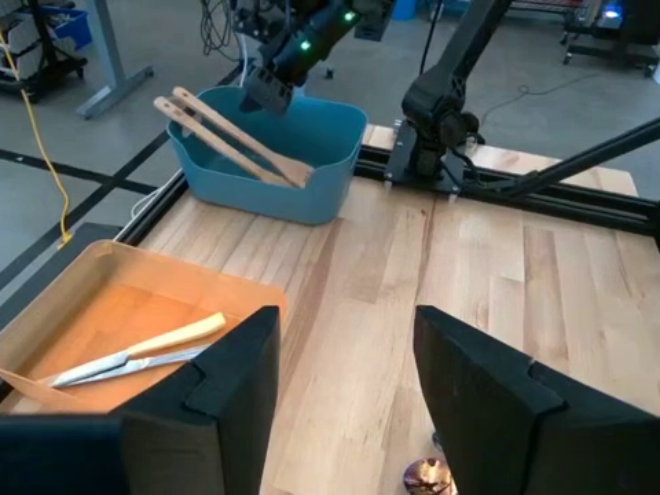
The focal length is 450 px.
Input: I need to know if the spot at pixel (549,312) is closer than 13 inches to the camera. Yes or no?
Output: No
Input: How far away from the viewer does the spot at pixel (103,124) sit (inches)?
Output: 97.9 inches from the camera.
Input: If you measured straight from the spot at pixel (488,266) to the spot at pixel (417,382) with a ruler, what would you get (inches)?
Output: That's roughly 8.9 inches.
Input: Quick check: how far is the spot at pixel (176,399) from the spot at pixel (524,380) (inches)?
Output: ~2.0 inches
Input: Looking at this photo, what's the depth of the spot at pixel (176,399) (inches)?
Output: About 2.4 inches from the camera.
